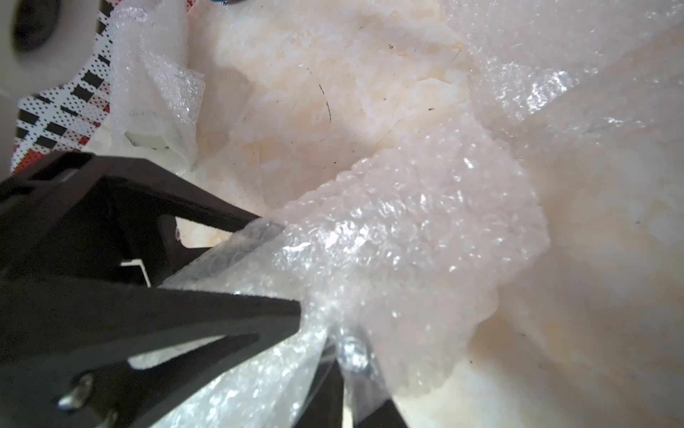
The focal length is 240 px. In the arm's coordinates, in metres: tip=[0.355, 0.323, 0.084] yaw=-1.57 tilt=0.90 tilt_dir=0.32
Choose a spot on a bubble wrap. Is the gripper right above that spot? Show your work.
Bubble wrap: at (157, 90)
Where the gripper would land: (385, 334)
Gap right in the picture ~ -0.228 m
Gap up in the picture ~ 0.222 m
Picture right, in the arm's axes = (cos(yaw), sin(yaw)) = (cos(-1.57), sin(-1.57)) = (0.001, -1.000)
Picture up, in the arm's axes = (-sin(yaw), cos(yaw)) = (1.000, 0.001)
Move = gap right * picture right + gap up * picture up = -0.228 * (0.001, -1.000) + 0.222 * (1.000, 0.001) = (0.222, 0.228) m
New position = tip + move = (0.355, 0.323) + (0.222, 0.228) = (0.577, 0.551) m
Distance to move = sqrt(0.222**2 + 0.228**2) = 0.318 m
Lined up (within 0.02 m)? 0.318 >= 0.02, so no
